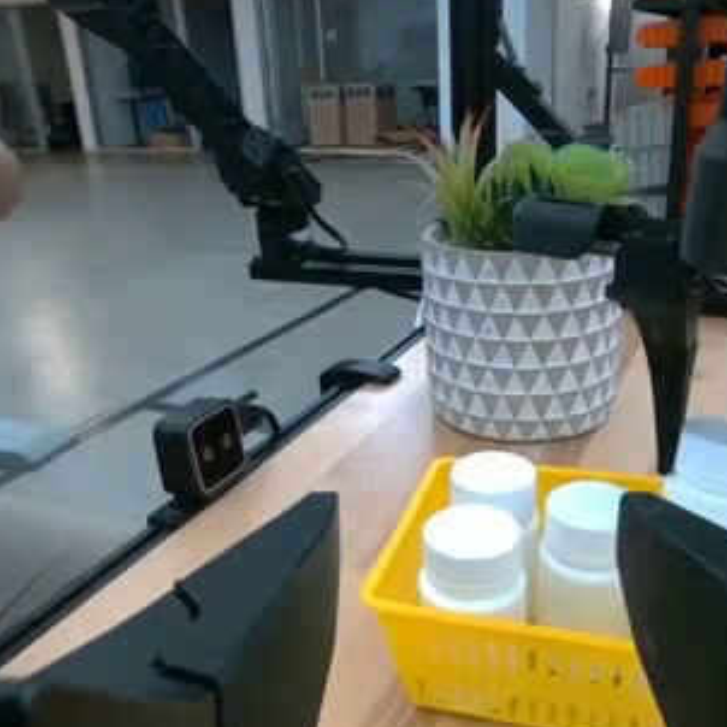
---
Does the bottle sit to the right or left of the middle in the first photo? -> right
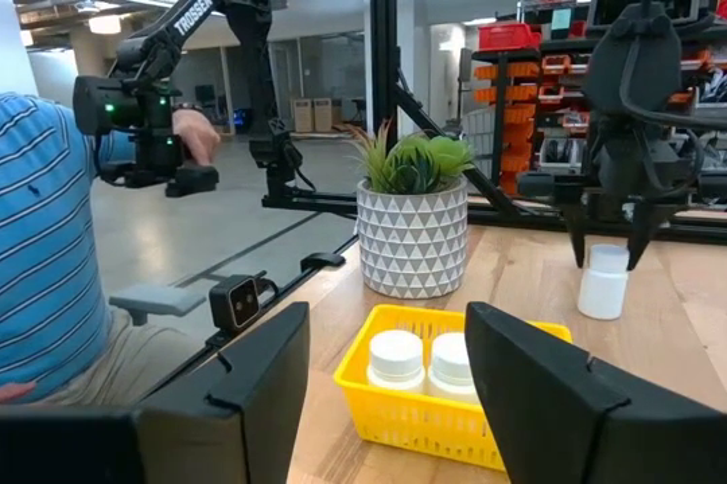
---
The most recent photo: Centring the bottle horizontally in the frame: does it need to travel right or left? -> left
